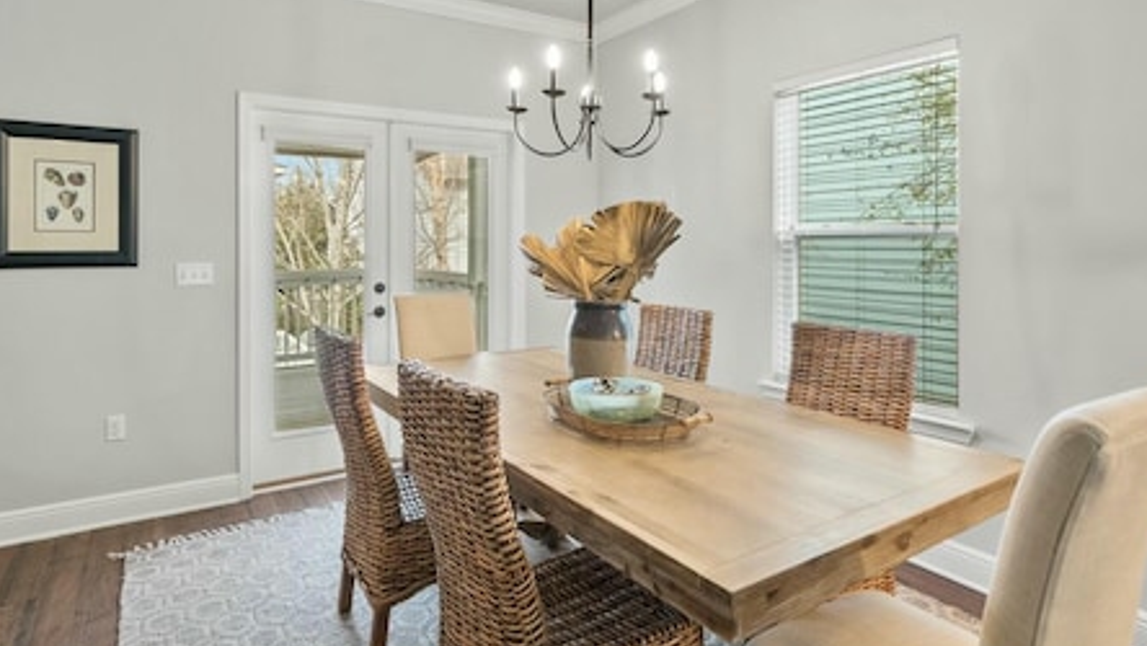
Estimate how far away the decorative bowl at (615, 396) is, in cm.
193.2
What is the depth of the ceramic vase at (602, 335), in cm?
210.2
